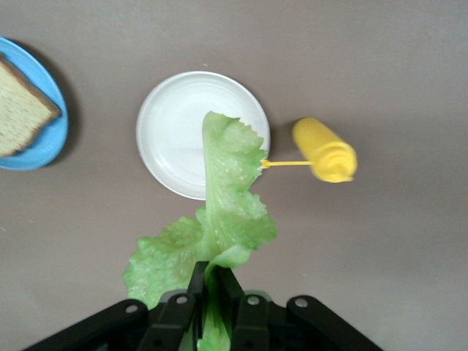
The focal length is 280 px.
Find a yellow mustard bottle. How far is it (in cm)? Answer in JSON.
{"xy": [332, 157], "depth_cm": 29.8}
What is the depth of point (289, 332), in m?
0.100
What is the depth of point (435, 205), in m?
0.478
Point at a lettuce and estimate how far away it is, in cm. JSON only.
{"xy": [232, 223], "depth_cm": 15.0}
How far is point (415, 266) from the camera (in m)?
0.530
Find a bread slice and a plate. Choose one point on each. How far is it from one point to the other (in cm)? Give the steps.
Bread slice: at (26, 110), depth ≈ 41.6 cm
Plate: at (176, 106), depth ≈ 42.4 cm
Gap across the image ≈ 22.2 cm
Depth gap = 42.4 - 41.6 = 0.8 cm
Distance = sqrt(gap across the image^2 + depth gap^2) = sqrt(22.2^2 + 0.8^2) = 22.2 cm
